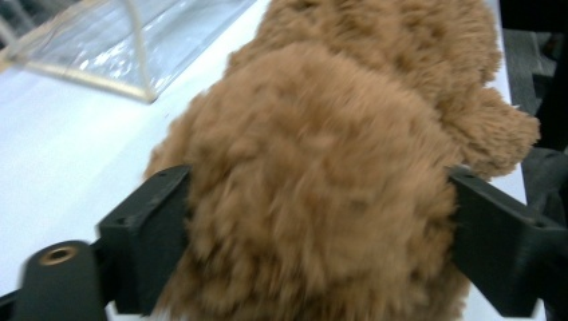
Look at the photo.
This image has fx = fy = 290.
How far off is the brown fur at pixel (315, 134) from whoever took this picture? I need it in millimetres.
around 82 mm
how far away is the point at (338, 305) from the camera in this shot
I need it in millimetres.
around 74 mm
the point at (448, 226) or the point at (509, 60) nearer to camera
the point at (448, 226)
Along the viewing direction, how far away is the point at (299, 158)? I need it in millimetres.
around 80 mm
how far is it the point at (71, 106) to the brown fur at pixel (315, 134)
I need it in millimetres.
around 293 mm
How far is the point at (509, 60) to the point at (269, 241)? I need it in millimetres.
around 1676 mm
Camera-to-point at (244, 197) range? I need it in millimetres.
around 79 mm
